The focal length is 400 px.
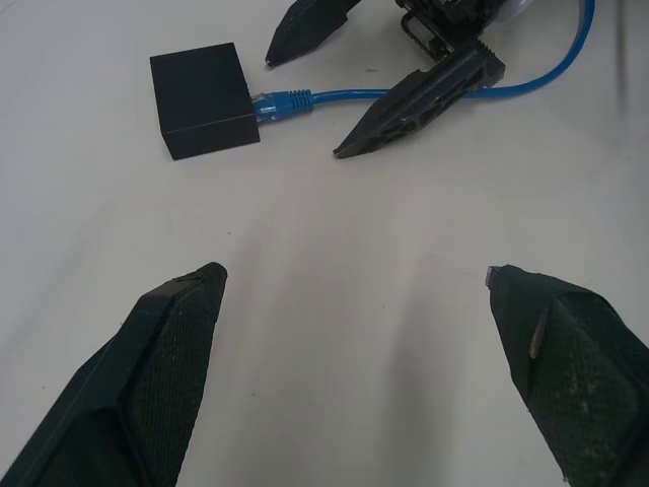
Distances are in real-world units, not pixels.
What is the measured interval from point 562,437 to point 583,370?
15 mm

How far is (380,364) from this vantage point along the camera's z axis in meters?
0.15

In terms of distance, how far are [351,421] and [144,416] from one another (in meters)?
0.09

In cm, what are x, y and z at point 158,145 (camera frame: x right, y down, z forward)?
(-8.3, -5.0, 19.8)

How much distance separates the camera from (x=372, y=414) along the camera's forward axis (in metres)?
0.14

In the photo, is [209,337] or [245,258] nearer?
[209,337]

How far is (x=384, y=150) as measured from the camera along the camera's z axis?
0.644ft

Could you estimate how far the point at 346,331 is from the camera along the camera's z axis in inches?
6.13

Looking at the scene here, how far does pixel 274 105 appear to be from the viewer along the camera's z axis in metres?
0.20

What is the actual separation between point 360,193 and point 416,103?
4.7cm

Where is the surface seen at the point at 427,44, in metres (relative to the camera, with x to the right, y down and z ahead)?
(0.055, -0.107, 0.211)

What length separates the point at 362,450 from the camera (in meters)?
0.14

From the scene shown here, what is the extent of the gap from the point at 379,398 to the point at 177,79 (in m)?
0.17

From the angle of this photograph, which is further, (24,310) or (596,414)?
(24,310)

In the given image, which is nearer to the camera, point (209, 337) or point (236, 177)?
point (209, 337)

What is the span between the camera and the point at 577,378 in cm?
6.6

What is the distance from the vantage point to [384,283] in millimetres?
166

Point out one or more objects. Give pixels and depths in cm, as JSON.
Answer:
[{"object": "box", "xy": [202, 99], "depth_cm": 19.2}]
